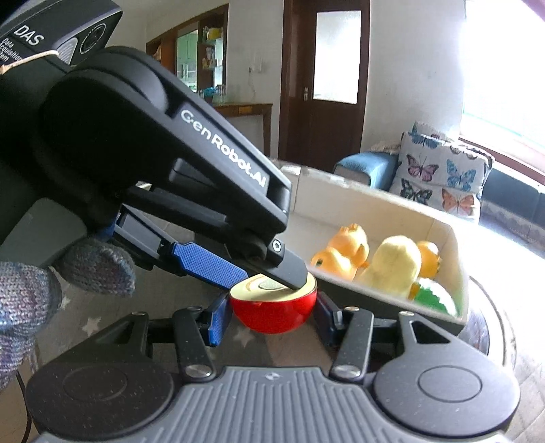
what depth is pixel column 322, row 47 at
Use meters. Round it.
About 1.9m
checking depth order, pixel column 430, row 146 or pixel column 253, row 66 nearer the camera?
Pixel column 430, row 146
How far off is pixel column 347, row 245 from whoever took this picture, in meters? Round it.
About 0.3m
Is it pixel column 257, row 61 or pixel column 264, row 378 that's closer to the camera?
Pixel column 264, row 378
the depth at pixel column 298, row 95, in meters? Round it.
About 2.2m
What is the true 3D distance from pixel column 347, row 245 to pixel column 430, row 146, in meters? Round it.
About 1.4m
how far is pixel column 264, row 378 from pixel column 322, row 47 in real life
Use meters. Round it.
About 2.7m
